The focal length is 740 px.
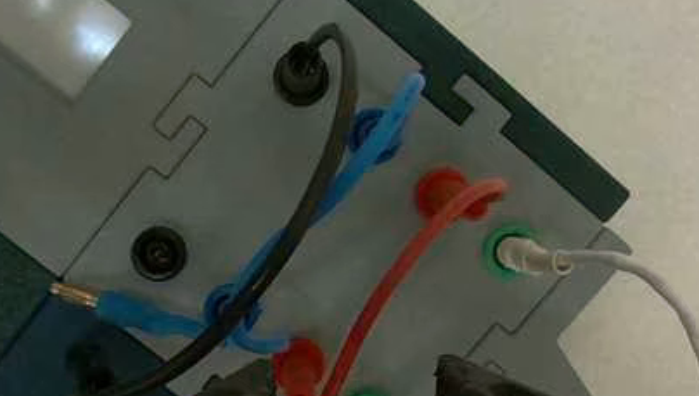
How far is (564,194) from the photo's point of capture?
188 mm

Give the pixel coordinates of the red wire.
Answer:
[381, 294]

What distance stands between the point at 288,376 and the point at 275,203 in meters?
0.043

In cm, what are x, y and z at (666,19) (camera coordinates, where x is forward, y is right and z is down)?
(27.3, 11.3, -6.3)

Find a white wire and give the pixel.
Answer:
[680,305]

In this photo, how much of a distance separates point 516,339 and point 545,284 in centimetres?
1.6

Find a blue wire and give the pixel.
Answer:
[339, 189]

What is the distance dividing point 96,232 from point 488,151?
100 mm

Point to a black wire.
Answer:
[334,142]

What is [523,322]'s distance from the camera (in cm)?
19.0

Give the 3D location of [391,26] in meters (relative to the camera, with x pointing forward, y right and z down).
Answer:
(0.182, 0.010, -0.041)

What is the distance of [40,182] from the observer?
0.180 m

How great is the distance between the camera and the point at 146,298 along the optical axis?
0.182 metres

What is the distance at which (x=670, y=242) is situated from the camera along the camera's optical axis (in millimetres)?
279

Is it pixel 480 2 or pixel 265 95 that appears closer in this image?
pixel 265 95

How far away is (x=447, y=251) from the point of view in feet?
0.612

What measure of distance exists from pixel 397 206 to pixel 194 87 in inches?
2.27

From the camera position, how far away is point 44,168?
179 mm

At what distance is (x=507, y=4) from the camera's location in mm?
269

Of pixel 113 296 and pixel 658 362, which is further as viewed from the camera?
pixel 658 362

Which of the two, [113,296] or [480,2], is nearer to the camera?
[113,296]
